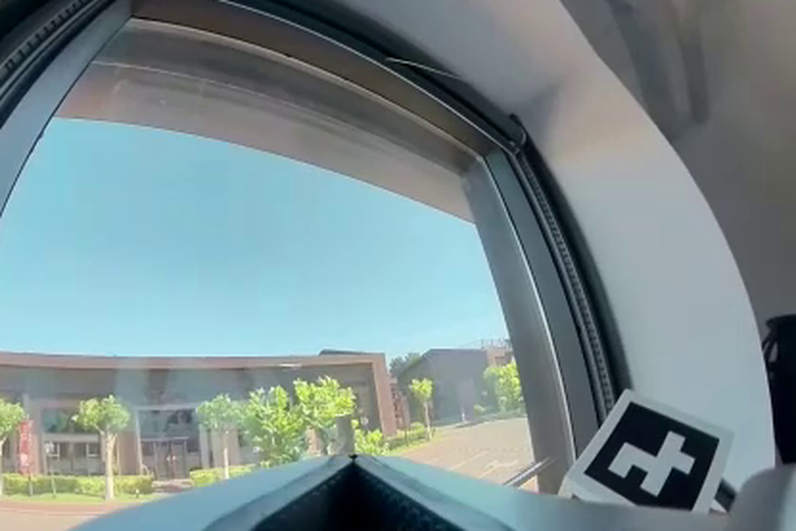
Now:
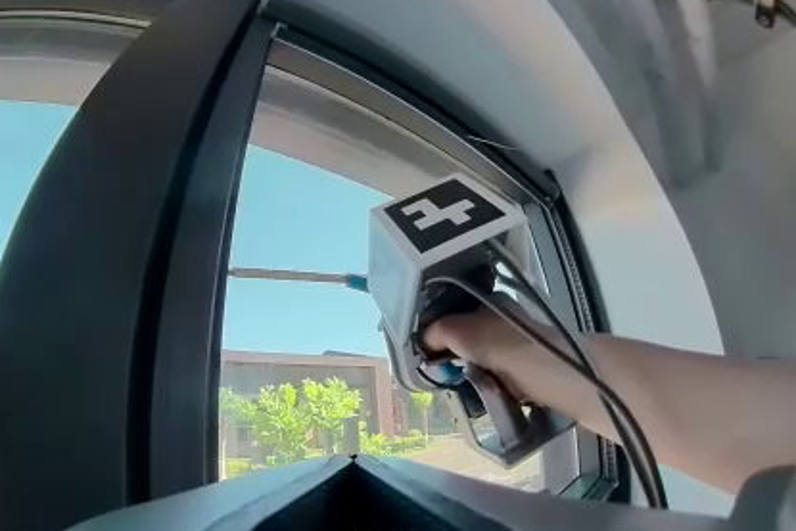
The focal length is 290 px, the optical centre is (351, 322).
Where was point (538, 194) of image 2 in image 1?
[499, 138]
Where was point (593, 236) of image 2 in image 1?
[573, 184]
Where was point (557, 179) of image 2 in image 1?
[522, 122]
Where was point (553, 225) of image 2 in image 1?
[521, 173]
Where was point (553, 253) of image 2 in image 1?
[525, 207]
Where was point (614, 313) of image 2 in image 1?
[605, 270]
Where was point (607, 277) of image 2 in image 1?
[594, 230]
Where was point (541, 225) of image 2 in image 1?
[508, 174]
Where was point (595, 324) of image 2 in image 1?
[586, 289]
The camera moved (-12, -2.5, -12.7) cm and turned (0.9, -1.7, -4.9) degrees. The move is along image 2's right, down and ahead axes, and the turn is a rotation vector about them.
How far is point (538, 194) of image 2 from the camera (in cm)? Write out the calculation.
In image 1: (499, 138)
Lens distortion: too large to triangulate
Estimated depth ≈ 64.0 cm
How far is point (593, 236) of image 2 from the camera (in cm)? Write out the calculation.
In image 1: (573, 184)
Lens distortion: too large to triangulate
Estimated depth ≈ 63.9 cm
